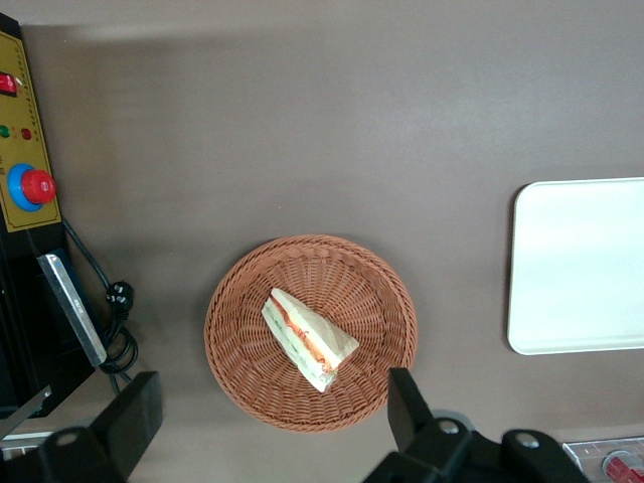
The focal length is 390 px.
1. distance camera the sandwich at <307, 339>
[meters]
0.493 m
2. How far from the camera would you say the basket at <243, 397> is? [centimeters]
55.4 cm
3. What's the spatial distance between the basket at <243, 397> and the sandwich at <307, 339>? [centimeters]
15.0 cm
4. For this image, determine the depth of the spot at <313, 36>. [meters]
0.508 m
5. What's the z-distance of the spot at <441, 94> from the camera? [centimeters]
52.7 cm
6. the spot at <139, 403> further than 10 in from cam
No
